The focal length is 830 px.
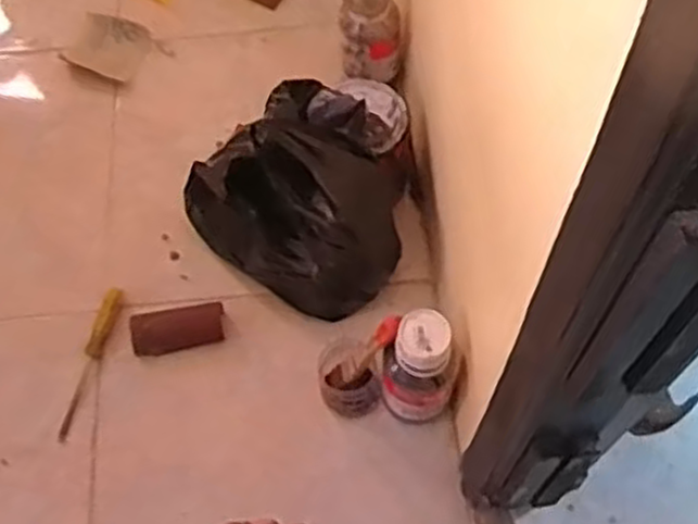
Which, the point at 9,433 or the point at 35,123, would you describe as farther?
the point at 35,123

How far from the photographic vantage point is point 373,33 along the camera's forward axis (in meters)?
0.969

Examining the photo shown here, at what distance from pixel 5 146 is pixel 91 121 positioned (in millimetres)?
124

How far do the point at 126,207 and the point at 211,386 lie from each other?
0.917 ft

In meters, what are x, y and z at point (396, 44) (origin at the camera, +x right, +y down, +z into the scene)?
(0.058, -0.266, 1.014)

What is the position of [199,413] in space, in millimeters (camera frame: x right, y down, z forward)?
(-160, 161, 885)

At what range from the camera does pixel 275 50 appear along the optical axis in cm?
112.2

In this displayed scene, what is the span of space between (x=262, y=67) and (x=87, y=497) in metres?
0.579

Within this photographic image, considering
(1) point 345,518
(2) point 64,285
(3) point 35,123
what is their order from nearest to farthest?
(1) point 345,518 → (2) point 64,285 → (3) point 35,123

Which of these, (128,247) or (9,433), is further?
(128,247)

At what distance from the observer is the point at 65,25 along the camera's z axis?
1142 millimetres

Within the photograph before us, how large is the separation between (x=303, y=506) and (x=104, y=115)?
0.577m

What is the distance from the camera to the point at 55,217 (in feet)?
3.420

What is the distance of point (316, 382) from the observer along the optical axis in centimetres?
88.0

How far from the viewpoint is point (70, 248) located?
40.22 inches

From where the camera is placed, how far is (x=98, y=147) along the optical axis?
107.7cm

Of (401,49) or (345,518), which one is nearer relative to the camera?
(345,518)

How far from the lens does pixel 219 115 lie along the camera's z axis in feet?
3.519

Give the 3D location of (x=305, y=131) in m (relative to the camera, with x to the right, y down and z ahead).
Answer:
(-0.045, -0.135, 0.858)

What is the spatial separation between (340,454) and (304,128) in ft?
1.108

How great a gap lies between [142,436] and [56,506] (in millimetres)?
109

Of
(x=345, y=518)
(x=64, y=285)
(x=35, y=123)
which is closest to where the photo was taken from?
(x=345, y=518)

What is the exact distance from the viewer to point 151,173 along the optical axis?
3.443 feet
